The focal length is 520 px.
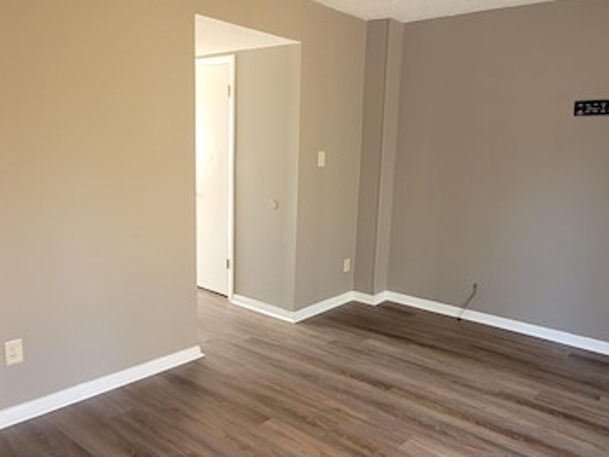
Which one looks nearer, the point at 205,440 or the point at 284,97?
the point at 205,440

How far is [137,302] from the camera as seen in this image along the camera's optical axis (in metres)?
2.84

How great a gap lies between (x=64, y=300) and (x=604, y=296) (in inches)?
124

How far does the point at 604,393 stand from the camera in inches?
108

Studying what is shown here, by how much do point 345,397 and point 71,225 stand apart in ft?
5.21

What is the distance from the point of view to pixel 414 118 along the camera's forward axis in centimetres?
396

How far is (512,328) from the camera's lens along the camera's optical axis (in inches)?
144

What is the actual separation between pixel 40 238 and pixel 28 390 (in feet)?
2.33

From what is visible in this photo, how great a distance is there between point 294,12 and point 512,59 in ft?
4.87

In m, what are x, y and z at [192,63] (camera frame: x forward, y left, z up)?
(2.81, 0.59, 0.88)

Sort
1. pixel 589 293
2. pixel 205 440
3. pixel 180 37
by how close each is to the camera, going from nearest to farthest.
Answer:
1. pixel 205 440
2. pixel 180 37
3. pixel 589 293

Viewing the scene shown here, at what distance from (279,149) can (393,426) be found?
207 centimetres

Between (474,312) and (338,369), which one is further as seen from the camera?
(474,312)

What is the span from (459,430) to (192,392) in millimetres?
1353

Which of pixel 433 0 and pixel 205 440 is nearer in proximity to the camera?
pixel 205 440

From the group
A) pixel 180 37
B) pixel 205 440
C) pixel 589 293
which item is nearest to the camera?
pixel 205 440

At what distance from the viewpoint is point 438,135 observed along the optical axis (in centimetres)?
385

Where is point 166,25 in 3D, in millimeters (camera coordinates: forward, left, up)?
(2681, 688, 1027)

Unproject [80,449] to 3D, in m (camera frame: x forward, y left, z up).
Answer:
(2.24, 0.93, -0.93)

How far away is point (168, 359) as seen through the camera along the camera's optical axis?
119 inches

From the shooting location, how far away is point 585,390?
2.77 meters

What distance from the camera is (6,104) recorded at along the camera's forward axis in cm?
222

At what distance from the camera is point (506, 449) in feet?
7.34
